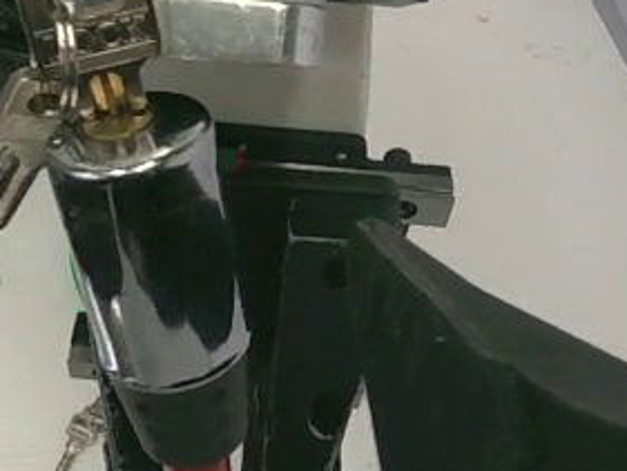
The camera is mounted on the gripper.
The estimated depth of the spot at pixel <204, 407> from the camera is 144 millimeters.
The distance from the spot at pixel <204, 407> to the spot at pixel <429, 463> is 46 millimeters.
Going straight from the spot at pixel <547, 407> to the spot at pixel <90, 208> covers 66 millimeters.
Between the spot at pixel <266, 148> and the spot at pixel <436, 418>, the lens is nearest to the spot at pixel <436, 418>.
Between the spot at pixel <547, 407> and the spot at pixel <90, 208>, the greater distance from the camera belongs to the spot at pixel <90, 208>.
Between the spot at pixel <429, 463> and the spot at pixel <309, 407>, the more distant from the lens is the spot at pixel <309, 407>.
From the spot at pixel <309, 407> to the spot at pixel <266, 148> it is 52 millimeters.
